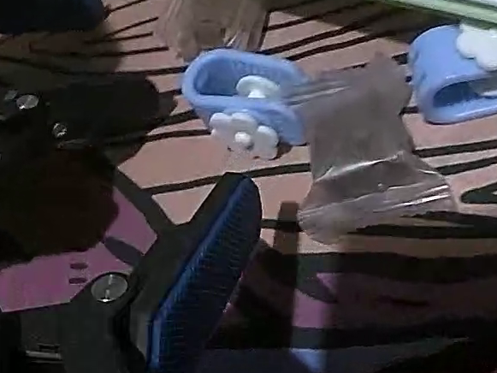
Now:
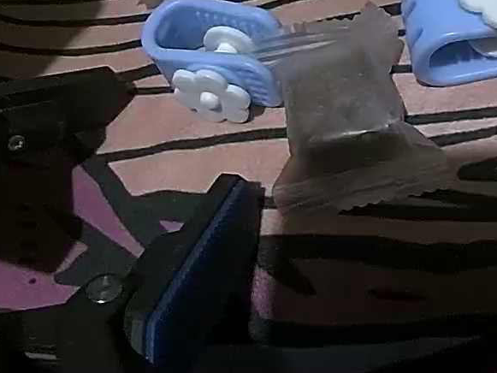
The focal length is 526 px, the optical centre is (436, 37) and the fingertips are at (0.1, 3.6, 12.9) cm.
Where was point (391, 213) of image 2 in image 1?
[400, 232]
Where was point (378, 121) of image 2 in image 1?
[388, 154]
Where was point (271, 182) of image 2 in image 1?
[296, 208]
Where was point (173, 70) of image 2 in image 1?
[210, 114]
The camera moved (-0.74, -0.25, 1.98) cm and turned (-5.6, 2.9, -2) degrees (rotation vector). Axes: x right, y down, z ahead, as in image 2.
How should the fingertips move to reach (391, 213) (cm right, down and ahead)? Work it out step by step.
Match in image 1: (400, 232)
Lens distortion: too large to triangulate
Estimated depth ≈ 11.8 cm
Right of the camera ≈ -1.0 cm
Down from the camera ≈ 4.1 cm
Offset = (right, down, depth) − fingertips = (-1.0, 4.1, 11.8) − (0.1, 3.6, 12.9) = (-1.1, 0.5, -1.1) cm
Would closing now pinch that exact spot? yes
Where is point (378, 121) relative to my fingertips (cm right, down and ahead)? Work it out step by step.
Match in image 1: (388, 154)
Lens distortion: small
Without the rotation = (388, 154) rotated by (5.6, -2.9, 2) degrees = (359, 99)
Parallax in y = 99 − 121 = -22 px
Pixels from centre = 99 − 37 = 62 px
Depth = (focal length × move down − pixels from centre × move ahead) ÷ parallax = (526 × (-0.25) − 62 × 1.98) ÷ (-22) = (-131.5 − 122.76) ÷ (-22) = -254.26 ÷ (-22) = 11.6 cm
Right of the camera = (x − centre x) × depth ÷ focal length = (378 − 436) × 11.6 ÷ 526 = -1.3 cm
Down from the camera = (y − centre y) × depth ÷ focal length = (121 − 37) × 11.6 ÷ 526 = 1.9 cm
Offset = (right, down, depth) − fingertips = (-1.3, 1.9, 11.6) − (0.1, 3.6, 12.9) = (-1.4, -1.7, -1.3) cm
Would closing now pinch that exact spot? no
